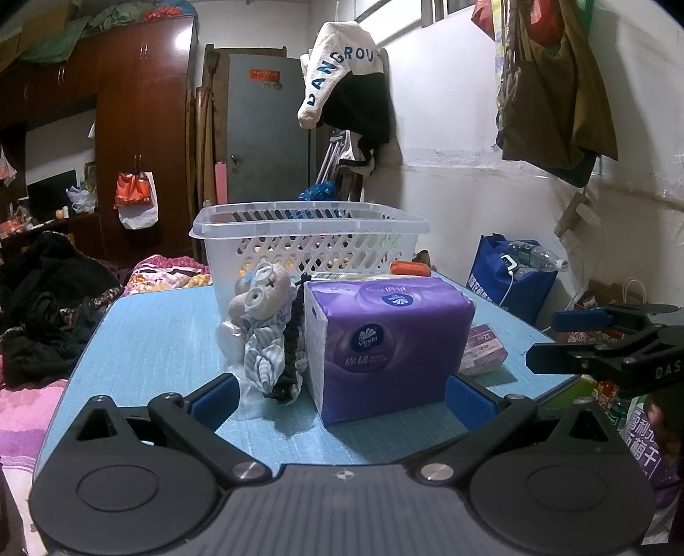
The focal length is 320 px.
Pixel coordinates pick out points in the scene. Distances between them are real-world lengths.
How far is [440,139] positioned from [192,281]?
1.16 metres

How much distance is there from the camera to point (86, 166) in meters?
2.00

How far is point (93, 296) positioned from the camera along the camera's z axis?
1017 millimetres

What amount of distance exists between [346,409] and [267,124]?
2.82 metres

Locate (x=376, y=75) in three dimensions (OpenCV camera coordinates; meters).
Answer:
(0.172, -1.158, 1.311)

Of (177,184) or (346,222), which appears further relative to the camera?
(177,184)

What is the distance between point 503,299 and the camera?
0.74 meters

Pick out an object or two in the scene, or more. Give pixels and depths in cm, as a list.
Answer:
- purple tissue pack (387,342): 21.5 cm
- white wall (449,107): 101.4 cm
- grey plush toy (261,325): 27.3 cm
- small purple packet (483,353): 29.8 cm
- blue bag (513,287): 72.4 cm
- blue table (150,342): 32.7 cm

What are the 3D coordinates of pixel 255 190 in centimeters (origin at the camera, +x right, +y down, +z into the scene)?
(-77.7, -100.2, 262.8)

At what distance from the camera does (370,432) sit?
23.7cm

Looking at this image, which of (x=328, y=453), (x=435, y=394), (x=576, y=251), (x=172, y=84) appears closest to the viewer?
(x=328, y=453)

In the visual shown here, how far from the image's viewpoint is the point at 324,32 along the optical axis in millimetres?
1088

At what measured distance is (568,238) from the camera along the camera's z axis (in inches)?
26.45

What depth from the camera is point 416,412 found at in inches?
10.15

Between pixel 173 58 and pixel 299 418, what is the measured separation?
2.72 m

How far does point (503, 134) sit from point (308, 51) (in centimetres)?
283.2

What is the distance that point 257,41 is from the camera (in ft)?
7.19

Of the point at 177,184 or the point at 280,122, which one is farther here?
the point at 280,122
